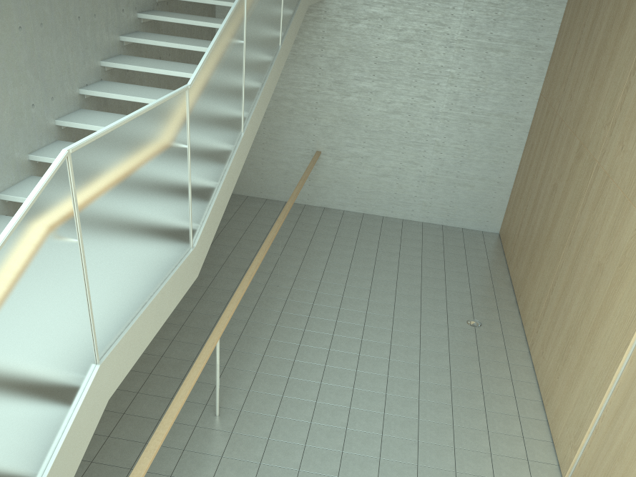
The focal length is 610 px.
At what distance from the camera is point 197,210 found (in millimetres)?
4441

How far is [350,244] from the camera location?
9.21 m

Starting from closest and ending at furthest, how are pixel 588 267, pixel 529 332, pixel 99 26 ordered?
1. pixel 588 267
2. pixel 99 26
3. pixel 529 332

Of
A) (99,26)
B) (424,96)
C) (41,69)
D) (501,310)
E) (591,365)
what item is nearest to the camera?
(591,365)

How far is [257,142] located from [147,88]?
4167 mm

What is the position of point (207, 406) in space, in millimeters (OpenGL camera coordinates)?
(-1003, -1469, -5295)

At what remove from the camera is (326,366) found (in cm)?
612

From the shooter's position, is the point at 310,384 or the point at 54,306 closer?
the point at 54,306

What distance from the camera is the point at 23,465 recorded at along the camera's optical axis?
231 cm

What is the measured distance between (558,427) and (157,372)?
3.77 metres

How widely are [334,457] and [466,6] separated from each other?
6782 mm

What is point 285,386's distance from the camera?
5.71 metres

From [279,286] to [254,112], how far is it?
2.50 metres

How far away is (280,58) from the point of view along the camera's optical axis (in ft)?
21.9

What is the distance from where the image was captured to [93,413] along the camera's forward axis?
290 cm

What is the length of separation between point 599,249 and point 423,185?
487 cm

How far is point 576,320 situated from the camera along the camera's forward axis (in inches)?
219

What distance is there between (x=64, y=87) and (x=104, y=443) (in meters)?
3.01

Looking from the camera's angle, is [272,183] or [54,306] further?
[272,183]

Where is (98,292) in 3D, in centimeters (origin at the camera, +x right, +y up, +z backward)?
(-105, -25, -293)

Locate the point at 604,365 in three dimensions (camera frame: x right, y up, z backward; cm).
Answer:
(222, -96, -465)

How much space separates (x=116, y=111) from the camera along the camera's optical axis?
22.0ft
